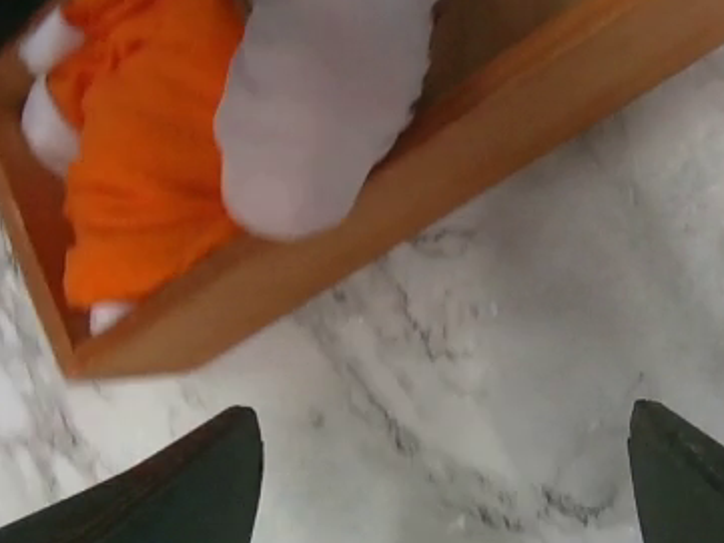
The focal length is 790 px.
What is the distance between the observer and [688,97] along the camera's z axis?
185 millimetres

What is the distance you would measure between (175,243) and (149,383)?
0.254ft

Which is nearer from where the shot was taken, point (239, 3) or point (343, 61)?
point (343, 61)

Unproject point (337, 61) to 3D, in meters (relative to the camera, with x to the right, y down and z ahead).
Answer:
(-0.004, -0.036, 0.137)

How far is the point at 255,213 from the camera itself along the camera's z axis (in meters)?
0.152

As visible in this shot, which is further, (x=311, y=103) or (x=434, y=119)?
(x=434, y=119)

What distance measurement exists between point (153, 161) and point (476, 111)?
8.5cm

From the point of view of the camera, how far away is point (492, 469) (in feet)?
0.663

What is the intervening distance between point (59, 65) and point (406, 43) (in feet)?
0.407

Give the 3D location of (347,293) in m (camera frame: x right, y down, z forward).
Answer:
(-0.004, 0.006, 0.227)

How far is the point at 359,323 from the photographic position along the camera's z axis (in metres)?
0.224

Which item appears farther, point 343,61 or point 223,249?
point 223,249

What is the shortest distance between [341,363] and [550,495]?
6.9cm

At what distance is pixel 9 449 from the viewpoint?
28.7 centimetres

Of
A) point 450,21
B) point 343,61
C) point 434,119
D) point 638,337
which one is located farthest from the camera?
point 450,21

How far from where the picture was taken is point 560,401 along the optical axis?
195 mm

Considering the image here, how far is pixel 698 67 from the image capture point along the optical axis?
0.184m

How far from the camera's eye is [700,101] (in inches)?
7.21

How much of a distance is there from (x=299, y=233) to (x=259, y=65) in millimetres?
31

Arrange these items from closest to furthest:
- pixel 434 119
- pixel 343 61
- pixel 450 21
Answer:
pixel 343 61, pixel 434 119, pixel 450 21

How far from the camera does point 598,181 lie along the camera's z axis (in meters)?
0.194

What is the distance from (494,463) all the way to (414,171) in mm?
80

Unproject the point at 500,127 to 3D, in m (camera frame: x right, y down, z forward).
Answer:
(0.031, -0.032, 0.173)
